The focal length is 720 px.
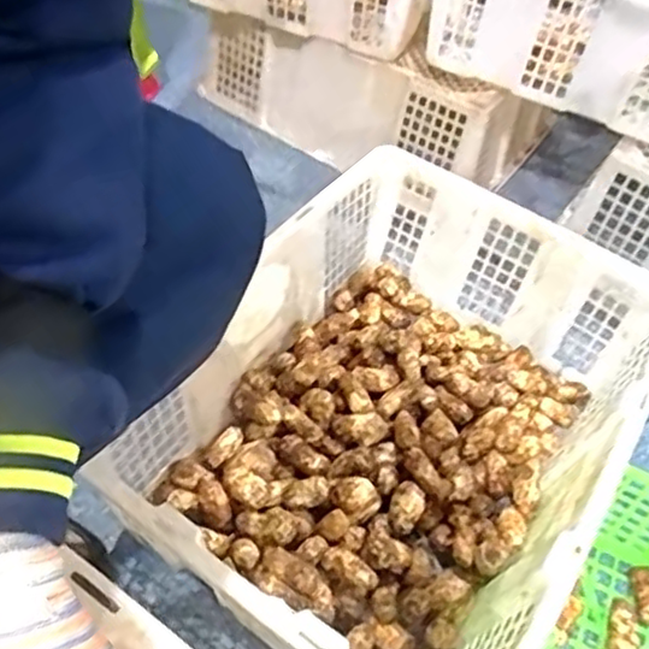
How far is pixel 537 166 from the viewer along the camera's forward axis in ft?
3.373

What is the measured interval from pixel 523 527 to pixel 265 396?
0.261m

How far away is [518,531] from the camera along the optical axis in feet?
2.098

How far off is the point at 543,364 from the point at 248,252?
1.723 feet

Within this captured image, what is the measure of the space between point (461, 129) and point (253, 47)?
31.7 centimetres

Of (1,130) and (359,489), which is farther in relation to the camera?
(359,489)

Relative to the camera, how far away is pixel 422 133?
88.6cm

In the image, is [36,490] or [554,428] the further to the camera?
[554,428]

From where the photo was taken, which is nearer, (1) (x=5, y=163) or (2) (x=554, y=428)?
(1) (x=5, y=163)

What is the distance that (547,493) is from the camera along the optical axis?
0.674 m

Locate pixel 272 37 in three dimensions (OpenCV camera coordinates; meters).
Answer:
(-0.069, -0.383, 0.941)

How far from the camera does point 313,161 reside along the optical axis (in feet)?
3.277

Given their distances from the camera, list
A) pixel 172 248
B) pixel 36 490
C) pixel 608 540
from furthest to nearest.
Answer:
pixel 608 540
pixel 172 248
pixel 36 490

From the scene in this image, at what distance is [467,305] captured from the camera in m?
0.823

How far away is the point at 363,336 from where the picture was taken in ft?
2.515

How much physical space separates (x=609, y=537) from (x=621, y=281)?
0.243 metres

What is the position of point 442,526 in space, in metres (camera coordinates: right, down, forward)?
(0.105, 0.179, 0.652)

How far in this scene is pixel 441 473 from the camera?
2.219 feet

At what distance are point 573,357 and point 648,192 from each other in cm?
20.5

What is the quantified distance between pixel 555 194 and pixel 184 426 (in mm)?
632

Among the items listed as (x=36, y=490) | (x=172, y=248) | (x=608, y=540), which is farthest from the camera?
(x=608, y=540)

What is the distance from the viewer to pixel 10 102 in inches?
9.73

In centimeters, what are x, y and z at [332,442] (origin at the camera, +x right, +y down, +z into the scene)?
(0.8, 11.3, 69.7)
